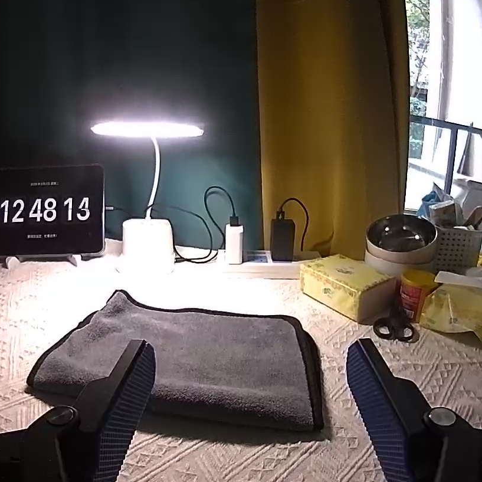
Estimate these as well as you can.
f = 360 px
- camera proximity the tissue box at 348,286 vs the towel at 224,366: the towel
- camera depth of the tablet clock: 0.619 meters
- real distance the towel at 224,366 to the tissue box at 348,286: 0.214 meters
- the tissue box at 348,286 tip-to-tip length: 0.149 meters
